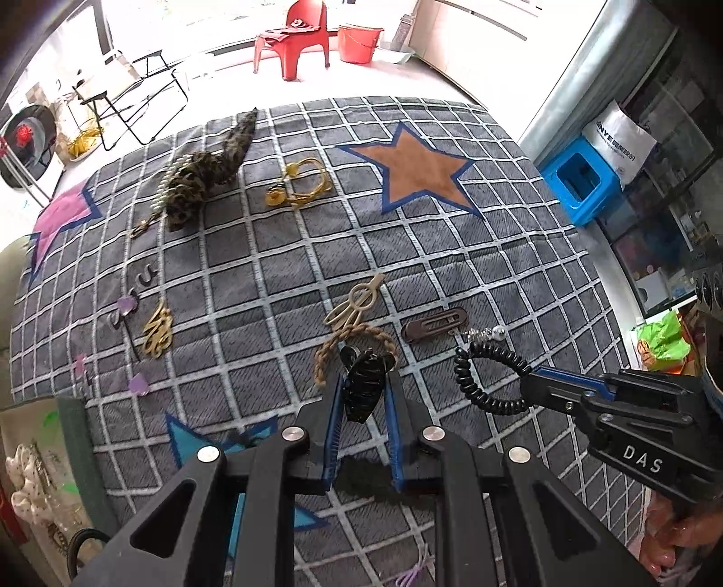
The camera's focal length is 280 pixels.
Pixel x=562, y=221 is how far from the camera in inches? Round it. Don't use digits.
Eleven inches.
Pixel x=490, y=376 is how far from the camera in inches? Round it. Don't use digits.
Eight inches.
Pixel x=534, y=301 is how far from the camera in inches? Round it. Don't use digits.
Nine inches.
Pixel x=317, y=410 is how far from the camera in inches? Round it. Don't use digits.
Four inches.
